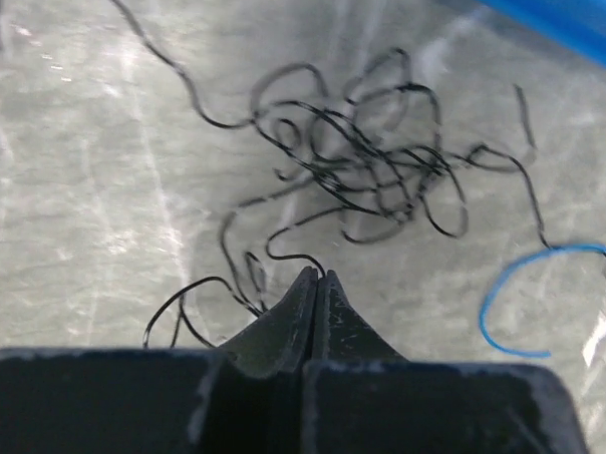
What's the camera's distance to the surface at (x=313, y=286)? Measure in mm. The surface at (x=313, y=286) sits about 124 mm away.
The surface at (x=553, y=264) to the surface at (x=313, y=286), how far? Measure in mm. Roughly 146 mm.
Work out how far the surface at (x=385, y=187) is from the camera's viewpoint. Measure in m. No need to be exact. Estimated at 0.18 m.
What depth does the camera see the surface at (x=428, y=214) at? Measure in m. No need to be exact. 0.19 m from the camera.
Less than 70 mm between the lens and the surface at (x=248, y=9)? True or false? False
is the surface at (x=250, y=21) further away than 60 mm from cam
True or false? True
